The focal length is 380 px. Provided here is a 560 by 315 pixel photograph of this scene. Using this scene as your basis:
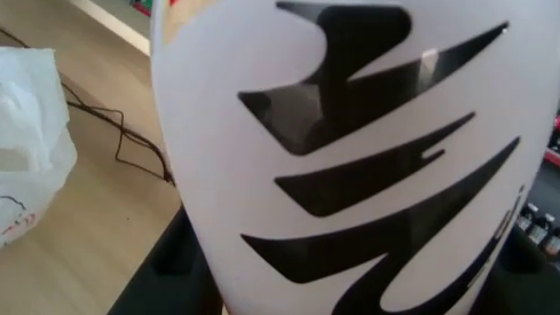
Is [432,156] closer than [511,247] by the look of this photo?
Yes

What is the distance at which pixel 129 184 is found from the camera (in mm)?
502

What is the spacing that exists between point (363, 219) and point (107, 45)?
2.201 feet

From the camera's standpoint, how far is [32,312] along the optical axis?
0.289m

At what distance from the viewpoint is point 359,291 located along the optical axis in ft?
0.216

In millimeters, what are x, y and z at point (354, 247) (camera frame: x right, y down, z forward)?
(12, 15, 61)

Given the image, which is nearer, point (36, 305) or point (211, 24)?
point (211, 24)

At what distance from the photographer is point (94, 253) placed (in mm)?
369

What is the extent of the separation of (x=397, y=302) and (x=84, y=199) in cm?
44.0

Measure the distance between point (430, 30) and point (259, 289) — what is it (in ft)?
0.176

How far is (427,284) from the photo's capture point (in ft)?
0.216

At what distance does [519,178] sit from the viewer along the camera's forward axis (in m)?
0.060

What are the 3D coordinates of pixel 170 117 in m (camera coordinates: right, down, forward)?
(-0.018, -0.007, 0.064)

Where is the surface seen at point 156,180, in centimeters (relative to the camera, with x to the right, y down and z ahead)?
(-17.4, 3.3, 54.4)

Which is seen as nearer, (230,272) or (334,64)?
(334,64)

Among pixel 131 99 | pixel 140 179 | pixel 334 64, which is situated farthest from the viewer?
pixel 131 99

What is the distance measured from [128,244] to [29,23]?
51.6 cm

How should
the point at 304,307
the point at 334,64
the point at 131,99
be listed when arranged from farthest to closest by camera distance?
1. the point at 131,99
2. the point at 304,307
3. the point at 334,64

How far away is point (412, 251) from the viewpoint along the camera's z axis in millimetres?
62

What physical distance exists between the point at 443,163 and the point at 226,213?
3.7 centimetres

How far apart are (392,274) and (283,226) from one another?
0.070 ft

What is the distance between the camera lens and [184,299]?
0.073m

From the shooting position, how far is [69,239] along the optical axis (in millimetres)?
371
